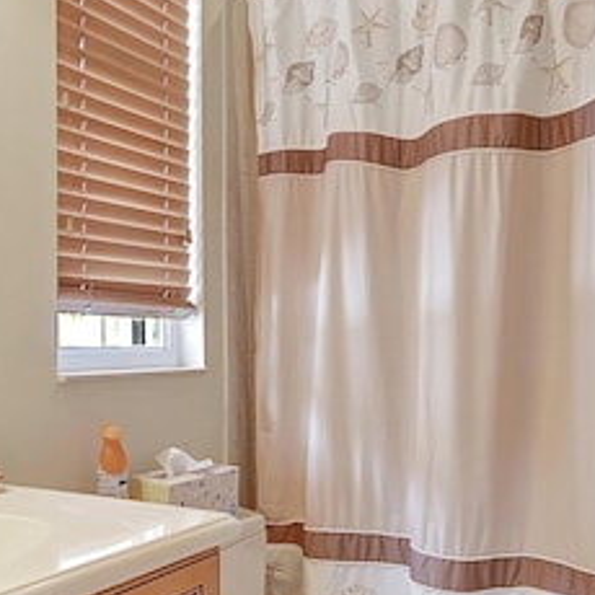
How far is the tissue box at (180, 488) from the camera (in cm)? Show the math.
Opposite edges: (134, 477), (239, 492)
Real span: about 23.1 cm
Apparent span = sqrt((239 - 134)^2 + (492 - 477)^2) = 106 px
Focal length: about 710 px
Depth = focal length * real span / apparent span = 710 * 23.1 / 106 = 154.7 cm
